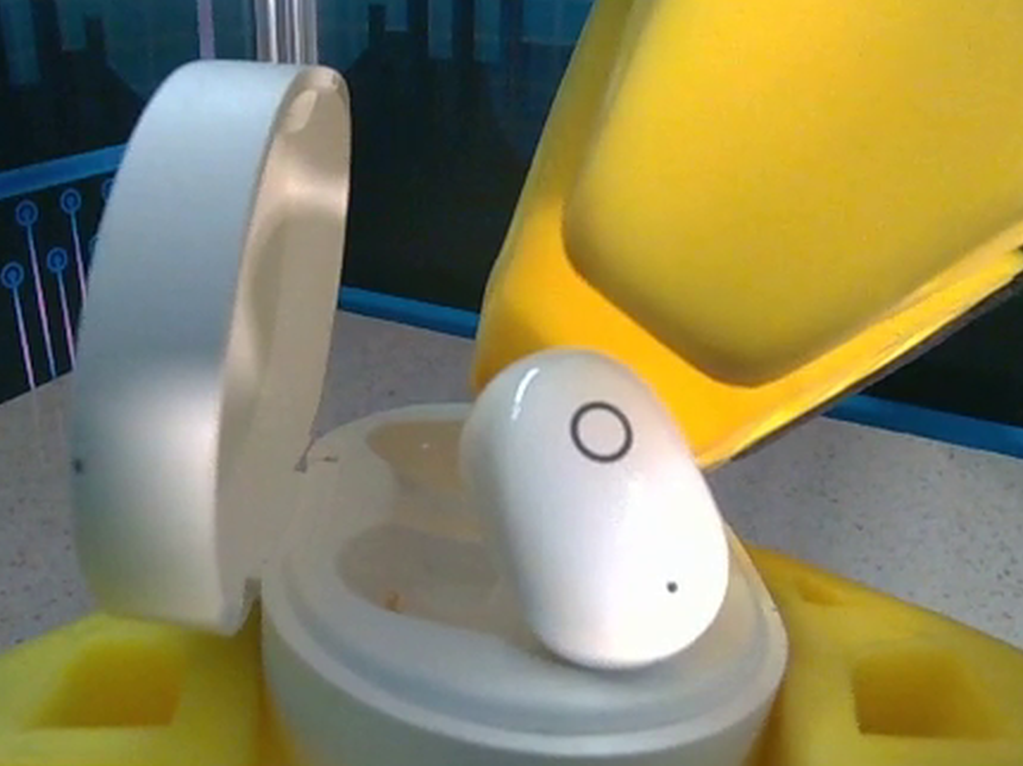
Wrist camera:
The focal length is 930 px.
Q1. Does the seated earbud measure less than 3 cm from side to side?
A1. yes

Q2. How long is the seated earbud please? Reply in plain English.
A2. The length of the seated earbud is about 2.1 cm.

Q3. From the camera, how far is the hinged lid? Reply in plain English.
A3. Along the camera's viewing axis, the hinged lid is 5.0 cm out.

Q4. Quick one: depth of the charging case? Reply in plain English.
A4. From where the picture was taken, the charging case is about 5.3 cm away.

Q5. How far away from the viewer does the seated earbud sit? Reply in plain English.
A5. The camera is separated from the seated earbud by 6.1 cm.

